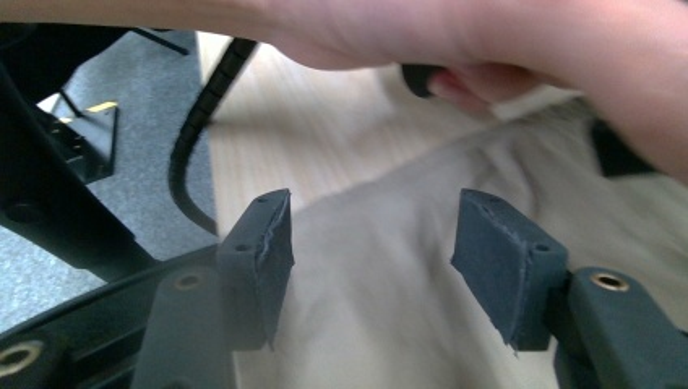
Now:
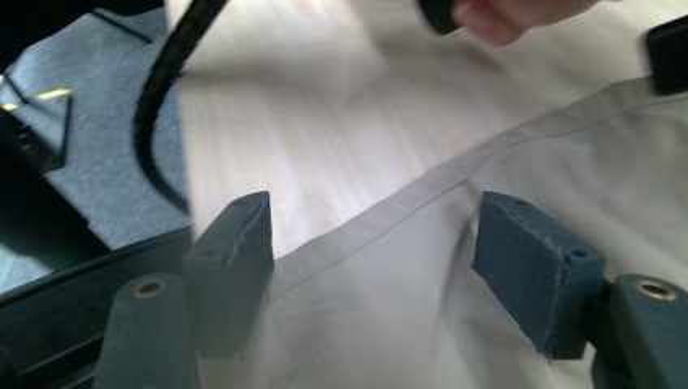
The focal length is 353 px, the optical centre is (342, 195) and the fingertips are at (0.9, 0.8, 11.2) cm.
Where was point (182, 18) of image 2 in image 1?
[213, 72]
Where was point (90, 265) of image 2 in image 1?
[137, 277]
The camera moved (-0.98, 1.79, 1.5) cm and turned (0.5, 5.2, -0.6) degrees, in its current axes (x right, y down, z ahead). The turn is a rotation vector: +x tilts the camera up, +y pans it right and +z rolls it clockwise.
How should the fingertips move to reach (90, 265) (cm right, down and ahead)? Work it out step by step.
Match in image 1: (137, 277)
Lens distortion: small
Corrected for the turn = (137, 277) rotated by (-0.5, -5.2, 0.6) degrees = (90, 283)
Parallax in y = 283 - 265 = 18 px
Pixels from centre = 283 - 195 = 88 px
Depth = (focal length * move down - pixels from centre * move ahead) / parallax = (353 * 1.79 - 88 * 1.5) / 18 = (631.87 - 132) / 18 = 499.87 / 18 = 27.8 cm
Right of the camera ~ -20.1 cm
Down from the camera ~ 5.6 cm
From the fingertips = (right, down, depth) - fingertips = (-20.1, 5.6, 27.8) - (0.9, 0.8, 11.2) = (-21.0, 4.8, 16.6) cm
Between the fingers? no
